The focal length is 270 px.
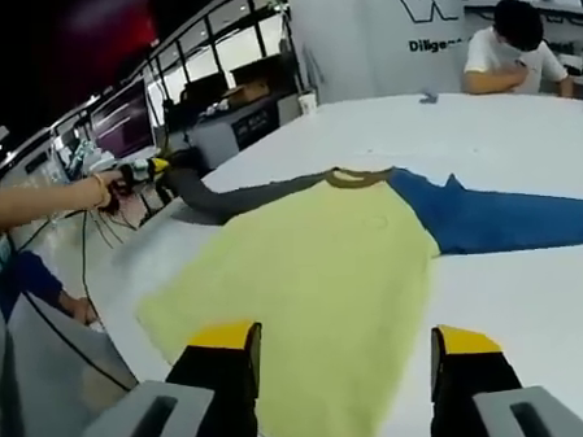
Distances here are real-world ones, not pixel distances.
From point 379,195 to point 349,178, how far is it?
8.9 cm

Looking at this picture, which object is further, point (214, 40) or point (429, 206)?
point (214, 40)

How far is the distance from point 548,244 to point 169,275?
547 mm

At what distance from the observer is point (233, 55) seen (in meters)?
3.720

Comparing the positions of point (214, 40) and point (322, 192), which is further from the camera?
point (214, 40)

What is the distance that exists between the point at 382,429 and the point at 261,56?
424.3 cm

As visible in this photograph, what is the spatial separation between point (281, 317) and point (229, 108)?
2393mm

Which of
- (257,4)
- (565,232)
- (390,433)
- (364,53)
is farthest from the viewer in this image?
(257,4)

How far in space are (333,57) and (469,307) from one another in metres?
2.734

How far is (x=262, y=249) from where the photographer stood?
0.399 m

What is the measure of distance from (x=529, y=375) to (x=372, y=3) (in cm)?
298.4

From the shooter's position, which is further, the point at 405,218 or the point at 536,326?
the point at 405,218

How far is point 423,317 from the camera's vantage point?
0.734ft

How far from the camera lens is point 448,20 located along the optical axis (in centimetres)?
172.6

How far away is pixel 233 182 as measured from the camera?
0.685m

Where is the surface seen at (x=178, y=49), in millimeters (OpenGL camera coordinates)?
(-2304, 3112, -4189)

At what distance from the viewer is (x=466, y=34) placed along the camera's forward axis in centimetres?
169.2

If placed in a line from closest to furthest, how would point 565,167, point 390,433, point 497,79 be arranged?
point 390,433 → point 565,167 → point 497,79

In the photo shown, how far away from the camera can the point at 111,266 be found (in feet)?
1.747

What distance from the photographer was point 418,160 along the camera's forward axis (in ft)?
1.581

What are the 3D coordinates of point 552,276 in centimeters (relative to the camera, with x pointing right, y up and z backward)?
(26.3, -6.8, -18.1)

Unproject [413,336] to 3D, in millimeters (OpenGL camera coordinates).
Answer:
(104, -108, -211)

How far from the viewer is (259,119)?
2.434 meters
